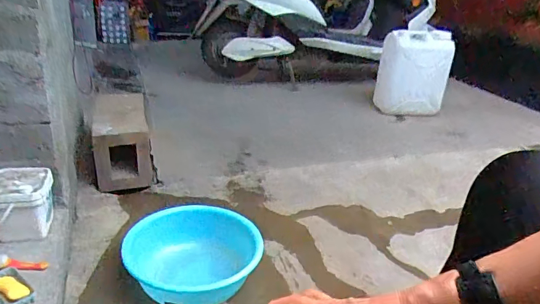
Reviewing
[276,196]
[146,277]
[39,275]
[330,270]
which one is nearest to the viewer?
[39,275]

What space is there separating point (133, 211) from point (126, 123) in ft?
1.93

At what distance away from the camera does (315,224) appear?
1.47 metres

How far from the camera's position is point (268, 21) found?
2659 mm

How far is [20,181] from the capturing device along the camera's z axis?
1.11m

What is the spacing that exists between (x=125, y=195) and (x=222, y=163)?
412 mm

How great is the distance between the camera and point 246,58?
275.5 cm

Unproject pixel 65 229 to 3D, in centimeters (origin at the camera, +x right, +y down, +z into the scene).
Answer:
(-61.4, 23.2, 123.3)

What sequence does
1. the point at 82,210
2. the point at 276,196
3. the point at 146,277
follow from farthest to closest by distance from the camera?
the point at 276,196 > the point at 82,210 > the point at 146,277

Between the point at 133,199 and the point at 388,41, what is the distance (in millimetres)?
1709

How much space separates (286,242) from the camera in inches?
56.64

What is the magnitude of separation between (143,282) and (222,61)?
1.96 m

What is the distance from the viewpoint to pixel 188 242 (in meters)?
1.22

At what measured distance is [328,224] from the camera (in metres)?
1.49

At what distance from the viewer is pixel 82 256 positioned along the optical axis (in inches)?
48.62

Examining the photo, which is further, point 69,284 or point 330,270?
point 330,270

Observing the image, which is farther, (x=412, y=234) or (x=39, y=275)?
(x=412, y=234)

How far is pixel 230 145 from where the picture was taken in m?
2.05

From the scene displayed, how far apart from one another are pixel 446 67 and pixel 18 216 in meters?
2.31

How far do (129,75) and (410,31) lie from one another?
1.75 meters

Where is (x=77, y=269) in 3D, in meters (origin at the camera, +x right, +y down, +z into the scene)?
(-0.549, 0.337, 1.174)

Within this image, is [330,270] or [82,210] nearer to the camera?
[330,270]

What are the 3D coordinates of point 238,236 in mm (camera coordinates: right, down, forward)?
(-93, 251, 1236)
